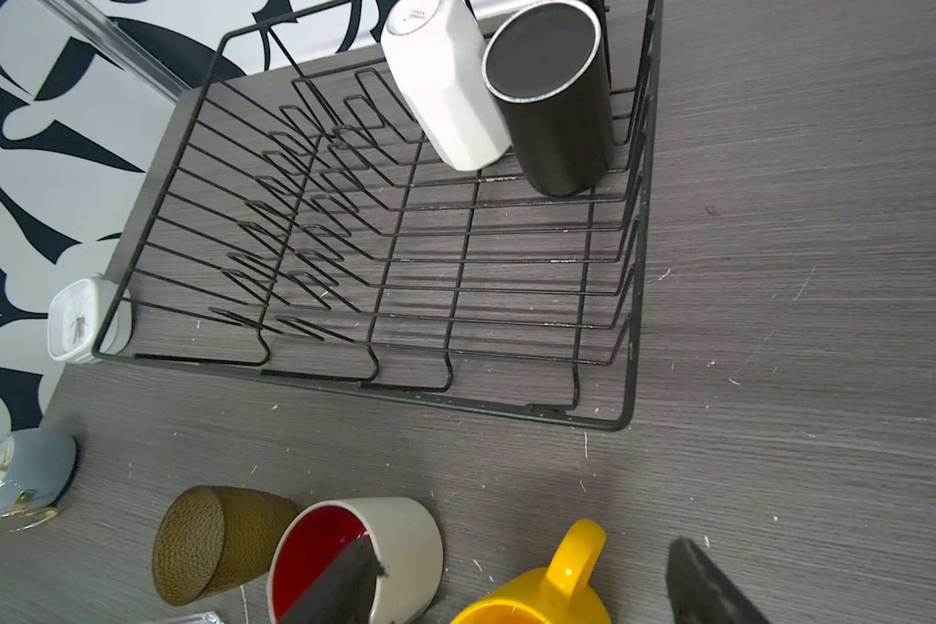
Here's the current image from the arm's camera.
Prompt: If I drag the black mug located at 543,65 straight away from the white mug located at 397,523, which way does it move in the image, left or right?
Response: Right.

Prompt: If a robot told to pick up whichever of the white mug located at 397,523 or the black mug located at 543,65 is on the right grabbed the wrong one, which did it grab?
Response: The white mug.

